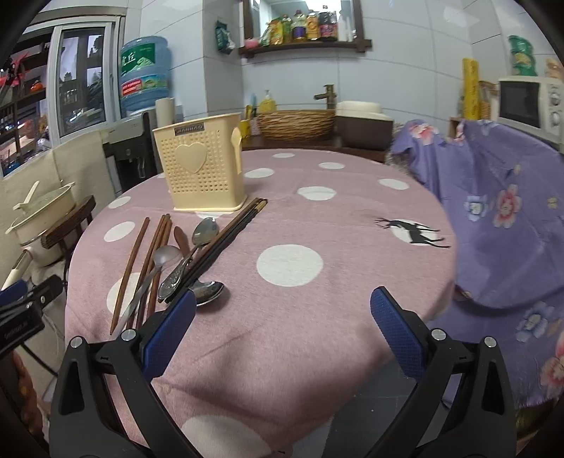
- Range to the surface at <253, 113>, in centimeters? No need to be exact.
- I'd estimate 117 centimeters.
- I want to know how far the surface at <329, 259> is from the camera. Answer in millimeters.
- Around 236 millimeters.
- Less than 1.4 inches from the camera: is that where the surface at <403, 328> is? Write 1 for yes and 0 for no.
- 0
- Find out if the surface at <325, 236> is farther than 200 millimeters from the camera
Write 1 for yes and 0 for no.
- 1
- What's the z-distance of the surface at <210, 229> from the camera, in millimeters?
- That's 286 millimeters.
